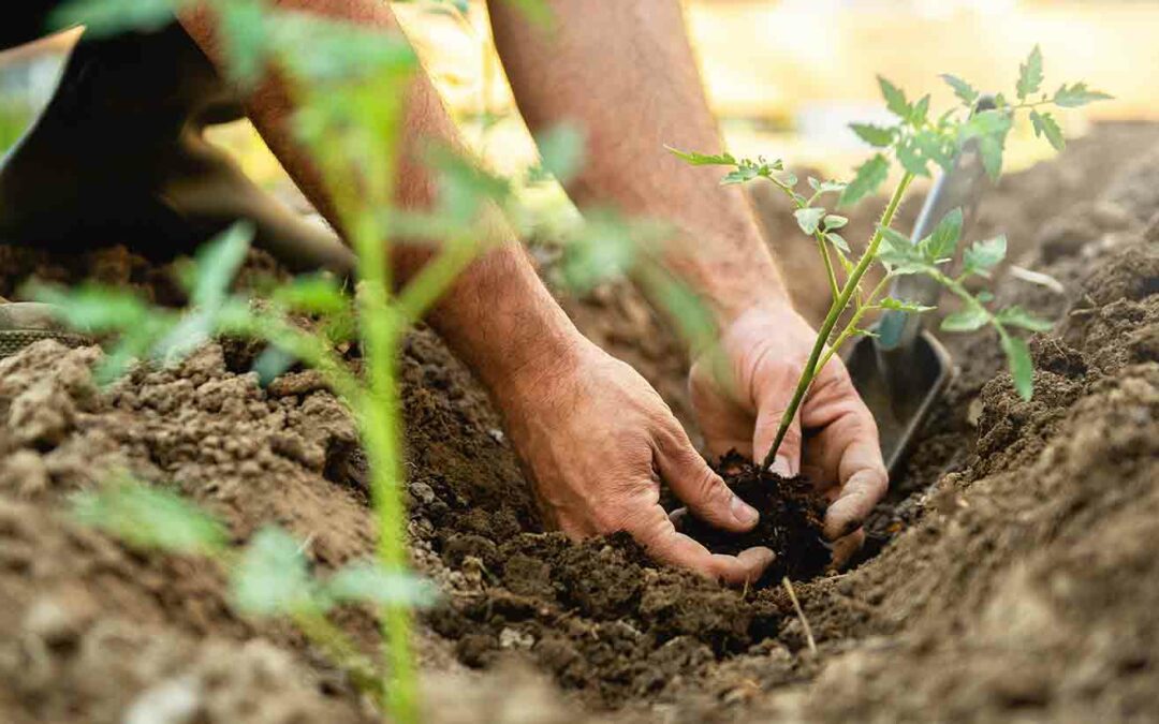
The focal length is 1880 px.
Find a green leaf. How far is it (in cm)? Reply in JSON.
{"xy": [149, 519], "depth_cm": 75.3}
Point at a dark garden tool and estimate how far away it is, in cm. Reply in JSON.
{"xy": [900, 336], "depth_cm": 124.4}
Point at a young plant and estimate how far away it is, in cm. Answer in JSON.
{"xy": [896, 248], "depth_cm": 89.1}
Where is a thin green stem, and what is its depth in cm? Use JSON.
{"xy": [835, 316], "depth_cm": 99.4}
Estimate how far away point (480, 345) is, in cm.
104.5
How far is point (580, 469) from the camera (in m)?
1.026
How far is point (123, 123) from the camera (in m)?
1.262
